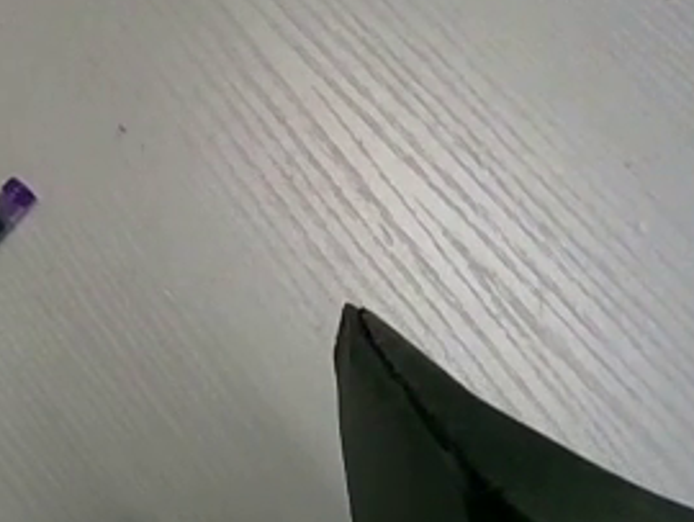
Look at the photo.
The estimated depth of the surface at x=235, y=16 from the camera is 29.5 centimetres.
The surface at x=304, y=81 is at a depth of 29.2 centimetres.
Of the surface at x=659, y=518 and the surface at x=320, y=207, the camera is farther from the surface at x=320, y=207.
